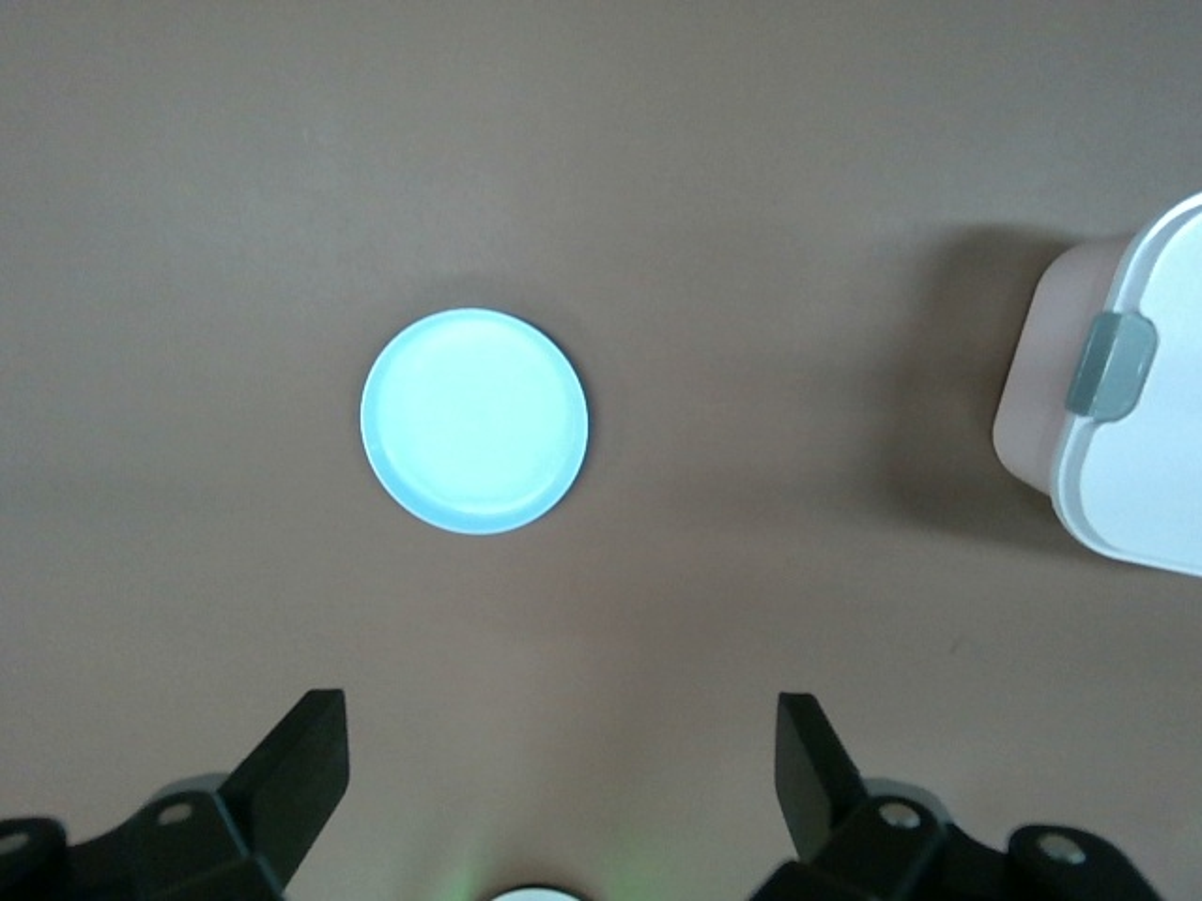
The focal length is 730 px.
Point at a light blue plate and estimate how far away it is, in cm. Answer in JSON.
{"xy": [474, 421], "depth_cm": 61.1}
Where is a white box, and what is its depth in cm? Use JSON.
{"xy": [1139, 421], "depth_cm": 45.1}
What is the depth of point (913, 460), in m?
0.617
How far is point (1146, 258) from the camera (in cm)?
43.2
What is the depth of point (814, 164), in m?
0.564
